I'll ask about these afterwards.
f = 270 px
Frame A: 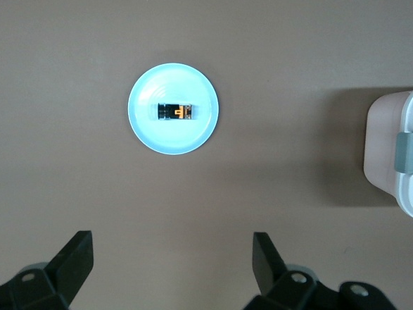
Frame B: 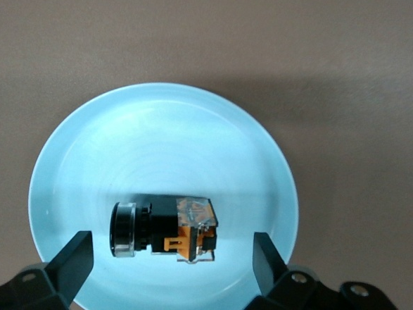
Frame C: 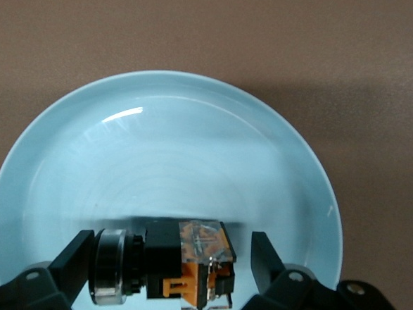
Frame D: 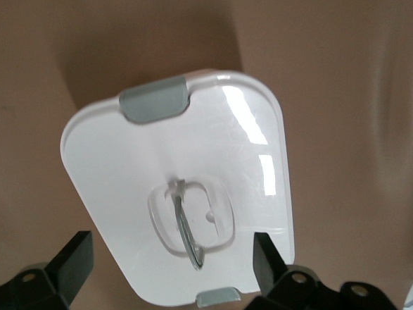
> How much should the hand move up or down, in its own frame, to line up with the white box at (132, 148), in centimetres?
up by 4.6 cm
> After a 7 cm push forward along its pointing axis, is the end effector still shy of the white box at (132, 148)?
yes
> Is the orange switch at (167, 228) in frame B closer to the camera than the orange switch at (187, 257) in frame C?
no
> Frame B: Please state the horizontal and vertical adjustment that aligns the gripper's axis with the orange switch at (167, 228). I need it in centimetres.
left by 0.4 cm / up by 1.0 cm
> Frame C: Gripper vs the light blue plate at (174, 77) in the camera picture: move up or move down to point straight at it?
up
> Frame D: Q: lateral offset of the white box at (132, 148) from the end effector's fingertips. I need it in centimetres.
left by 4.9 cm
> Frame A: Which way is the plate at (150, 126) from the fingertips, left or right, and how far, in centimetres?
left by 7.3 cm
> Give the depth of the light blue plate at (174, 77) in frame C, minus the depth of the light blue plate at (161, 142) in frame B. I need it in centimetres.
-5.8 cm
